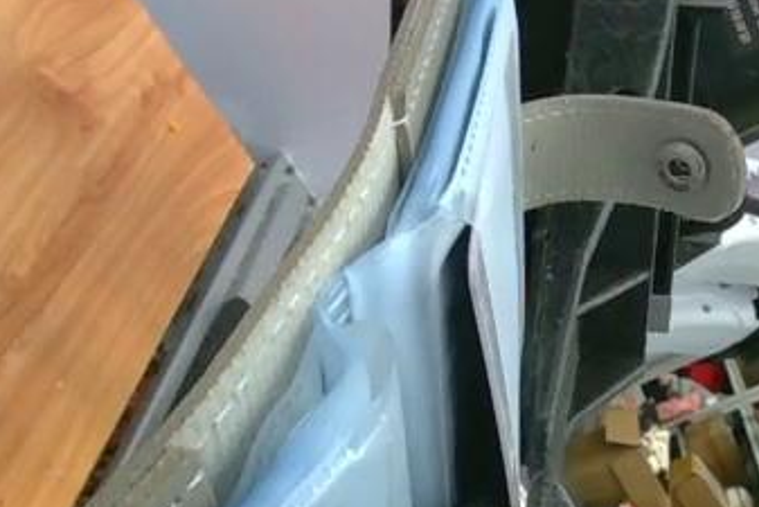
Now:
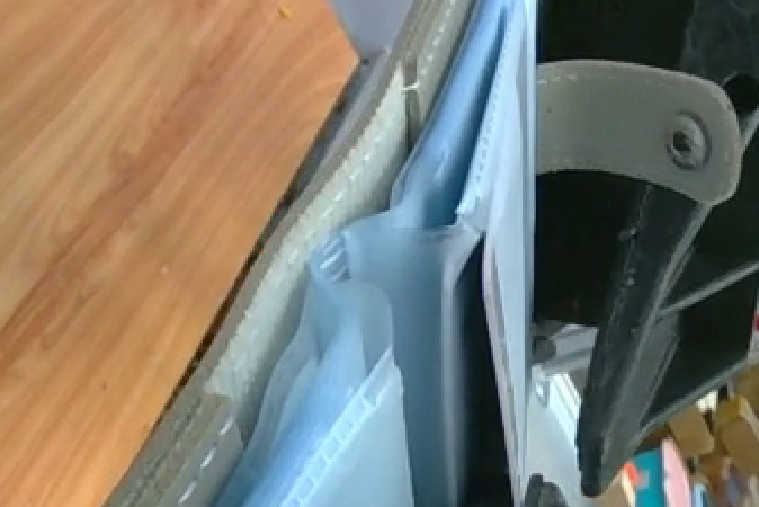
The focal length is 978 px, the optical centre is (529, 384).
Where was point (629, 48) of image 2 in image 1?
hidden
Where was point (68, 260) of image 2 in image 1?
out of view
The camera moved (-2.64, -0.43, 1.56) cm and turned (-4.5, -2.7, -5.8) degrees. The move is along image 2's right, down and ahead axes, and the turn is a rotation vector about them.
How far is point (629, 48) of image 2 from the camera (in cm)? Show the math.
Match in image 1: hidden, so can't triangulate
Depth ≈ 20.5 cm
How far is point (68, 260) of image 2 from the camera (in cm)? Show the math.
Match in image 1: out of view, so can't triangulate
Depth ≈ 36.0 cm
